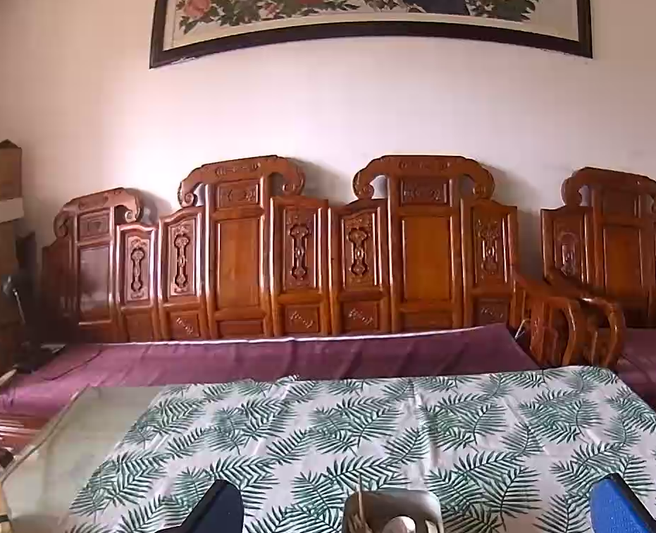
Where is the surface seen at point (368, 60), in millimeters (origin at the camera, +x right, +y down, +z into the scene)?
(119, -814, 1565)

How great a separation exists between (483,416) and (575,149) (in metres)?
1.293

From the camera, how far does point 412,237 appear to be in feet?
5.176

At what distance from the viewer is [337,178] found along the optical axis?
1654 millimetres

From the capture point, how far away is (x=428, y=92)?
1559 millimetres

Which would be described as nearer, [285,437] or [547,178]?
[285,437]

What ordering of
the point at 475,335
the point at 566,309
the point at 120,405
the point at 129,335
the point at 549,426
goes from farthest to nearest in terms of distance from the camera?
the point at 129,335, the point at 475,335, the point at 566,309, the point at 120,405, the point at 549,426

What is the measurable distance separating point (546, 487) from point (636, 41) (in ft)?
6.238

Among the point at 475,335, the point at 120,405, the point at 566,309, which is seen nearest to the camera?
the point at 120,405

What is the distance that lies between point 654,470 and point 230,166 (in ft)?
5.394

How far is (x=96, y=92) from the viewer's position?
1.707 metres

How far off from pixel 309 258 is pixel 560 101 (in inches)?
46.34

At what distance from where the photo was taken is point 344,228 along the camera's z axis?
1.617 metres

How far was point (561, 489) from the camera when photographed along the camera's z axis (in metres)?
0.511

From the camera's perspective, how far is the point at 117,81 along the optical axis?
1688 mm

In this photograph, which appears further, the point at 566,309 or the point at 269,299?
the point at 269,299

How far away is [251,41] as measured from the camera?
1.586 m

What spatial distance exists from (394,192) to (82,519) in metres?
1.408

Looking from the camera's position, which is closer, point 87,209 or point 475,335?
point 475,335

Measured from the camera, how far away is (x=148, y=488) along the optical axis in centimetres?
60.8

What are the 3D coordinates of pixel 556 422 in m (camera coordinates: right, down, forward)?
(0.424, 0.284, 0.691)

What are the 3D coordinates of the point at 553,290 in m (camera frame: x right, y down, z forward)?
(0.675, 0.054, 1.185)

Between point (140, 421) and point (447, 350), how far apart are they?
93.9cm
